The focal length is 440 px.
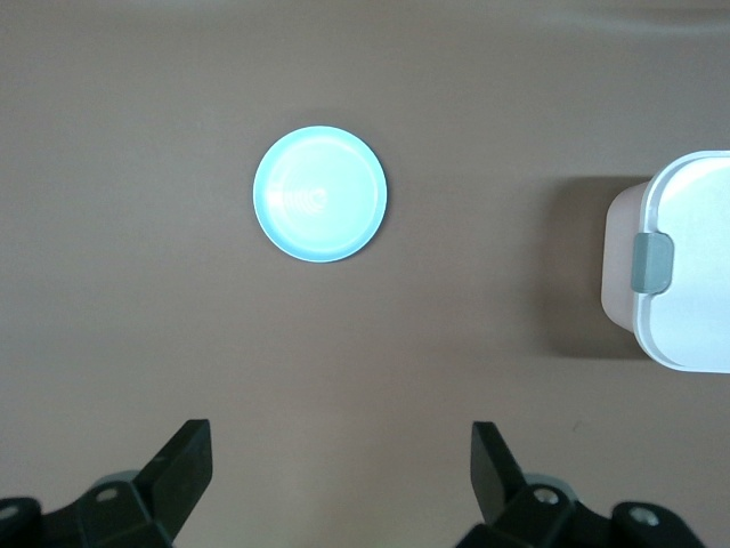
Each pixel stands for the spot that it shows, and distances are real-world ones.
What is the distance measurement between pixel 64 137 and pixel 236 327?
1.215 feet

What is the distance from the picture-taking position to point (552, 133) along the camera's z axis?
610mm

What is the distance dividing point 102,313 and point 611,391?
30.14 inches

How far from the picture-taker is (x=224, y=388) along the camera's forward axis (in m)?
0.66

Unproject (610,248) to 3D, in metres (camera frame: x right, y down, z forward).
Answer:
(0.323, -0.041, 0.587)

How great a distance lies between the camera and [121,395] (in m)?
0.67

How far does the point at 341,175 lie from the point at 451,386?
0.34 m

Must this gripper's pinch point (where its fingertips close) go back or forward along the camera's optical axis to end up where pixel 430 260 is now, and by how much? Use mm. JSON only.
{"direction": "forward", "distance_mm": 470}

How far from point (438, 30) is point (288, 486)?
0.70 metres

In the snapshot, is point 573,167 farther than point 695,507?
No

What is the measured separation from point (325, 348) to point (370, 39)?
44.0 centimetres

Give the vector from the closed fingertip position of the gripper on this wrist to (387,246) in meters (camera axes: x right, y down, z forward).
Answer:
(0.037, -0.109, 0.470)

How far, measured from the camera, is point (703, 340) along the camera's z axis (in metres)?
0.48

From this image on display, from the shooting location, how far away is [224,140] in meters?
0.63

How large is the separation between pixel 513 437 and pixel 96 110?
774mm

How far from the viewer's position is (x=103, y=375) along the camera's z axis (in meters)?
0.67

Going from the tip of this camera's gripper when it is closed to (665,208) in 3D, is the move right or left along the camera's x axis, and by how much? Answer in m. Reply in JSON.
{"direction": "right", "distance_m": 0.324}

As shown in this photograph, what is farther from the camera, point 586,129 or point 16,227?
point 16,227

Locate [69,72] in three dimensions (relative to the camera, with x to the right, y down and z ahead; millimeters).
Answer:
(-428, -295, 626)

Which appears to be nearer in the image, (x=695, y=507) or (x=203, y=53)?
(x=203, y=53)

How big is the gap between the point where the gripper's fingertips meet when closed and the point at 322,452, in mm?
546

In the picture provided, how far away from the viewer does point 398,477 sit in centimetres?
66.8

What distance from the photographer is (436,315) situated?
25.25 inches

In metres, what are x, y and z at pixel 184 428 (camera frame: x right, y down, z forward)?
(-0.062, 0.050, 0.148)

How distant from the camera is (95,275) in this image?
0.65 meters
